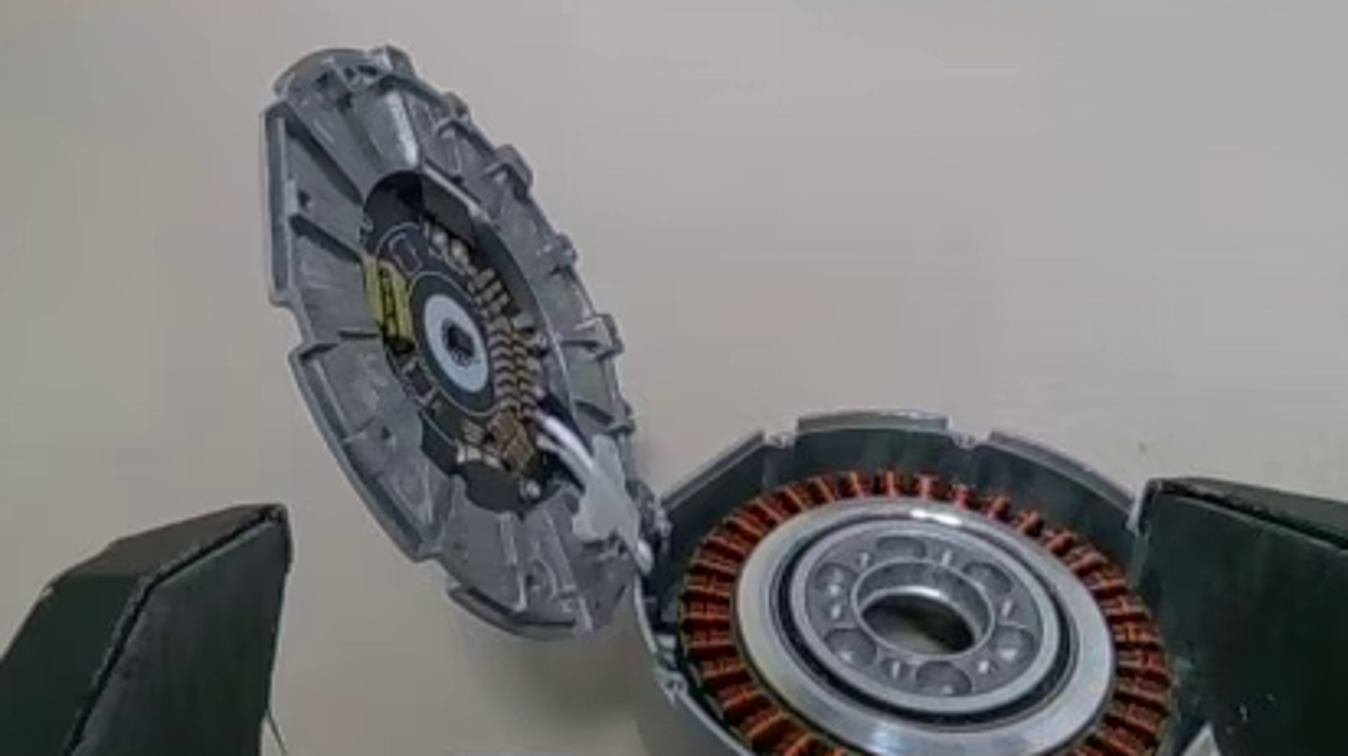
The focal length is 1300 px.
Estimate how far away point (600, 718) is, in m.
0.21
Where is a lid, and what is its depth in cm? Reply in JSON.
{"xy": [453, 364], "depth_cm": 18.5}
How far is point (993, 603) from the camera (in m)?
0.20
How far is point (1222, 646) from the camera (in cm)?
9.1
